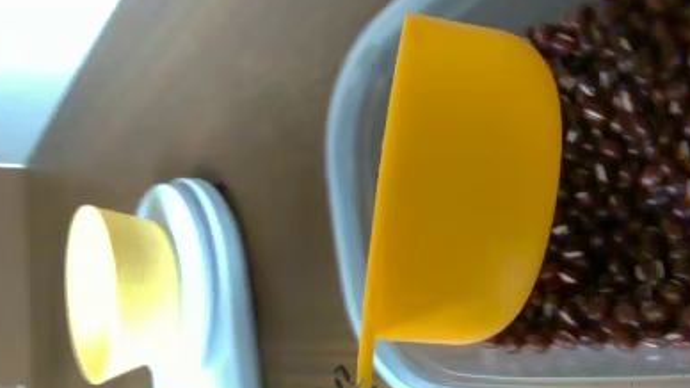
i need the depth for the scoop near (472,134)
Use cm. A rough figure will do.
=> 10 centimeters
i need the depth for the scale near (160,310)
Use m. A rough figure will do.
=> 0.37 meters
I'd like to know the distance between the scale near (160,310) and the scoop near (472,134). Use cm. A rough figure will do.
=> 32 centimeters
